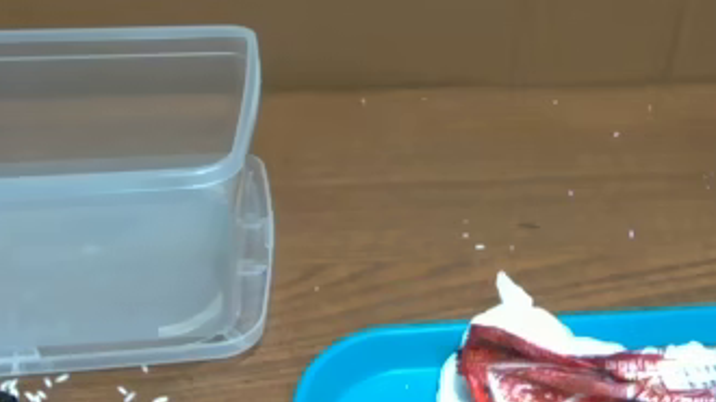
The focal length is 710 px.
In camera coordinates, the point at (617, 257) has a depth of 41.2 centimeters.
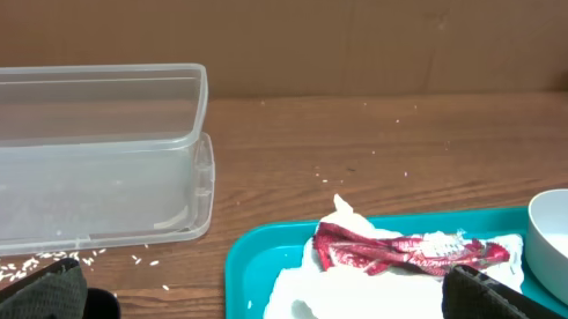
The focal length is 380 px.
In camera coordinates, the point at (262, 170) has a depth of 43.7 centimeters.
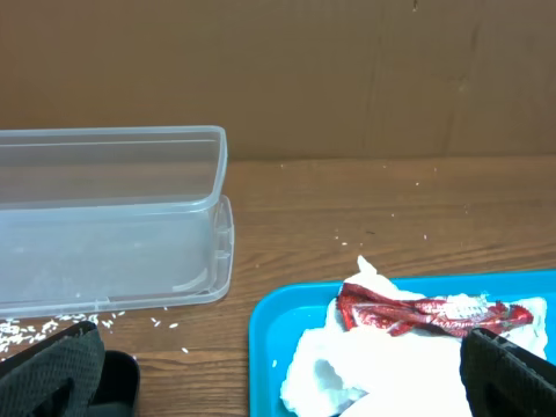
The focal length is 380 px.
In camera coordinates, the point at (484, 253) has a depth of 40.4 centimeters.
